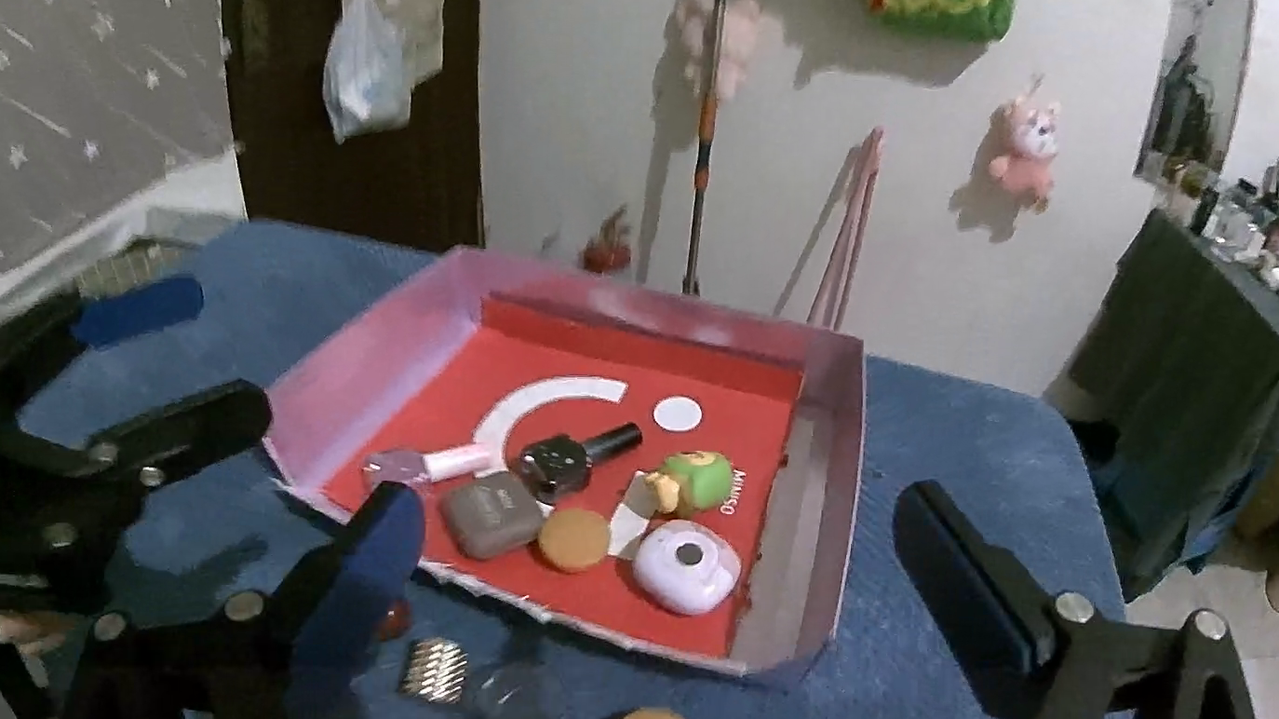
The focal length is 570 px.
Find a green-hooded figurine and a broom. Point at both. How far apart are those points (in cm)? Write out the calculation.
Green-hooded figurine: at (692, 481), depth ~ 29.5 cm
Broom: at (710, 114), depth ~ 118.6 cm
Gap in the image plane ~ 54.8 cm
Depth gap = 118.6 - 29.5 = 89.1 cm
Distance = sqrt(gap in the image plane**2 + depth gap**2) = sqrt(54.8**2 + 89.1**2) = 104.6 cm
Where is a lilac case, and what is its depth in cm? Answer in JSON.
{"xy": [687, 570], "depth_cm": 25.8}
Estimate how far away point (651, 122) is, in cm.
137.9
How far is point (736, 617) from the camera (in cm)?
26.0
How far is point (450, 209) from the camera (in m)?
1.514
